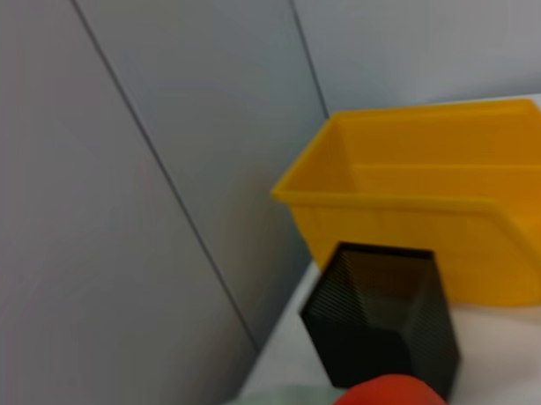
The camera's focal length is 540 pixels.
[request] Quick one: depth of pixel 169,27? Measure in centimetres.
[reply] 46.1 centimetres
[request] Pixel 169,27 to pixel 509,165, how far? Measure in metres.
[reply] 0.319 metres
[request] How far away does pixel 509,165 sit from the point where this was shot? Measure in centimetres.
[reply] 47.9 centimetres
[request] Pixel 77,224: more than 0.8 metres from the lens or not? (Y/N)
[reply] N
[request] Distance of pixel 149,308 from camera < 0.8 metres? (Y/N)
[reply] Y
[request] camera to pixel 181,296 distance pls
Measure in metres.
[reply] 0.441 metres
